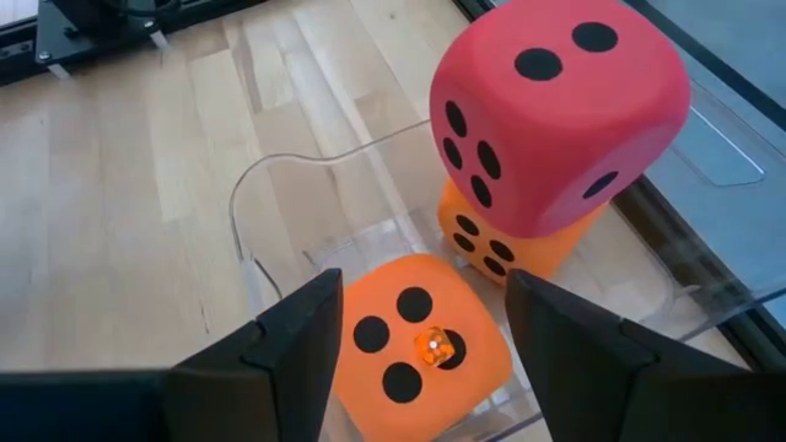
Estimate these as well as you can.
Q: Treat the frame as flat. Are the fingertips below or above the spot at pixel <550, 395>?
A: above
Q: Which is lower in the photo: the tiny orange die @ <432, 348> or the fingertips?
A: the tiny orange die @ <432, 348>
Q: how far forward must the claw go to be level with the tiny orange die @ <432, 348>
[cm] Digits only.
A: 5.3
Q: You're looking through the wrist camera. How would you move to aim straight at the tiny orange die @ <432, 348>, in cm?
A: right: 0.8 and down: 6.2
